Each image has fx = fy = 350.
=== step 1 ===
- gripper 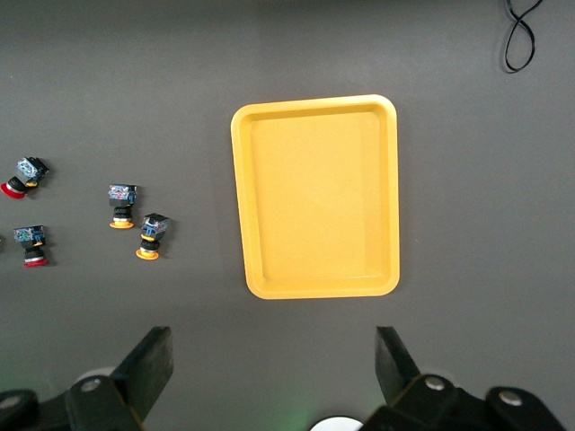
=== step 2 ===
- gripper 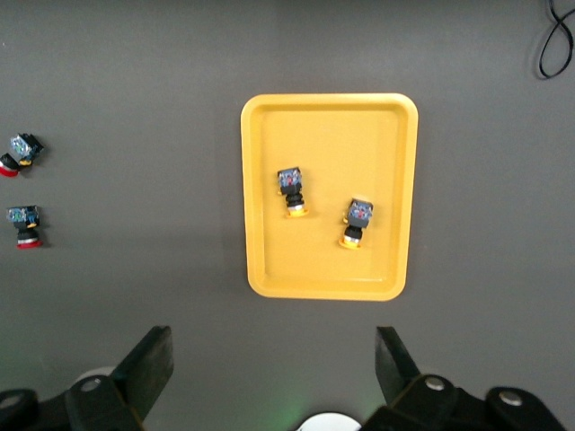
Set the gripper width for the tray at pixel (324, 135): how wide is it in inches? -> 10.5 inches.
